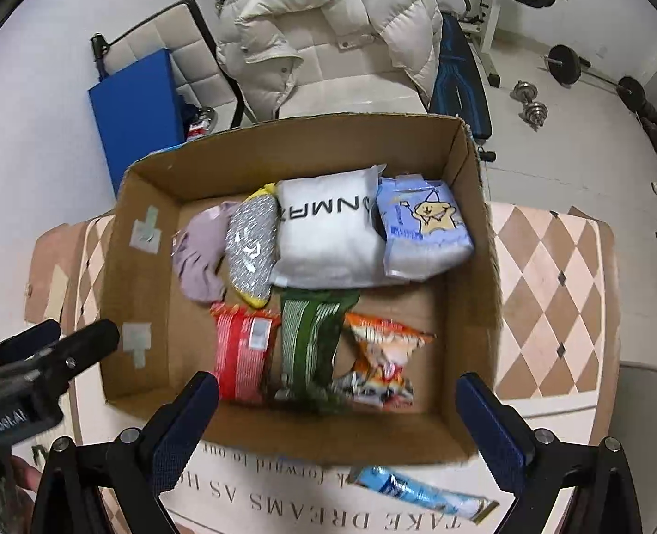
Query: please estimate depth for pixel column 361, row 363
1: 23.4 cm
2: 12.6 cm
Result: 1
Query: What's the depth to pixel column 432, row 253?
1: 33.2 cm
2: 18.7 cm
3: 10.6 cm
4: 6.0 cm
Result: 2
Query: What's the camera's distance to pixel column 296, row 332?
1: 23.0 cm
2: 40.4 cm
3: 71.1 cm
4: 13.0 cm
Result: 1
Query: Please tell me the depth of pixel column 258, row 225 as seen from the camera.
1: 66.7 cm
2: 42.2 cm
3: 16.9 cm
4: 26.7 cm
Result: 4
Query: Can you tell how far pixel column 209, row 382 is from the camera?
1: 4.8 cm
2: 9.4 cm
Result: 2
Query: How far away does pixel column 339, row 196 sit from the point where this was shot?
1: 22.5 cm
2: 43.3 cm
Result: 1
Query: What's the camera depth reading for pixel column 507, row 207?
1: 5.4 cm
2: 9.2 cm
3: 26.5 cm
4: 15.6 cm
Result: 3
